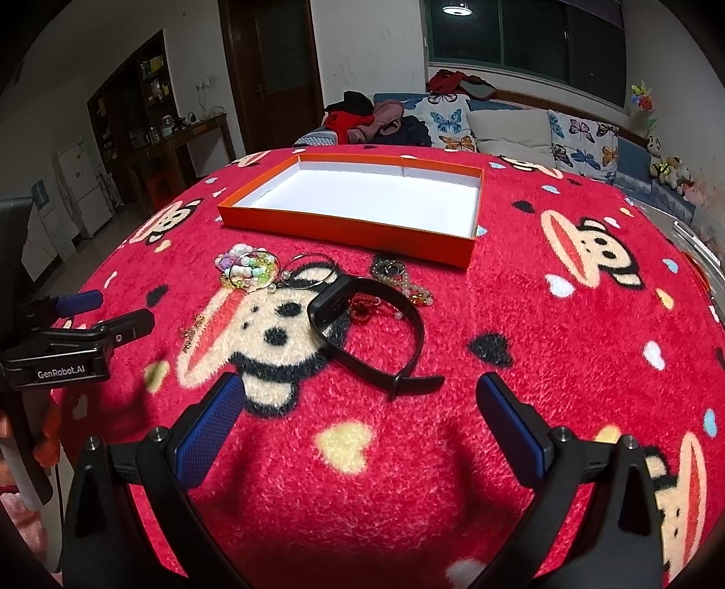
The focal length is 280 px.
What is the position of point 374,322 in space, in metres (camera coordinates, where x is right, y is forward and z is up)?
(0.008, 0.193, -0.019)

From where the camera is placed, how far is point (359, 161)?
0.388 meters

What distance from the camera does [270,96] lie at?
1.942 metres

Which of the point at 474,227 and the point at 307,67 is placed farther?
the point at 307,67

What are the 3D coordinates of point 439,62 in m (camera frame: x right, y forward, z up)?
(0.641, 1.653, 1.952)

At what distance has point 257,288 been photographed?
0.744 ft

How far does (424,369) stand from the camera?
0.532 ft

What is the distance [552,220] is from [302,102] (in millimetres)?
2412

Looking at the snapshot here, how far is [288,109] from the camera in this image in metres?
2.007

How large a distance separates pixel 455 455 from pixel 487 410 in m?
0.045

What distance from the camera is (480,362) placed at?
0.162m

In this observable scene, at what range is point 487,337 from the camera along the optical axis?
0.581 feet

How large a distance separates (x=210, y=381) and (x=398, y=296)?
14.5cm

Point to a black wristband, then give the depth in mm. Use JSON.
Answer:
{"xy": [367, 331], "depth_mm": 187}

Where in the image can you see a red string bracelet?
(369, 303)

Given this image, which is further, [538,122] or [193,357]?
[538,122]

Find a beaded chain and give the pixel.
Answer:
[403,278]

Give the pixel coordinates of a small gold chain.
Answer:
[192, 335]

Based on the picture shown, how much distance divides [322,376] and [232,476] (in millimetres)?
84

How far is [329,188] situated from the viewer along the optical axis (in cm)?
36.1

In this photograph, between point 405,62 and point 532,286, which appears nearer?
point 532,286
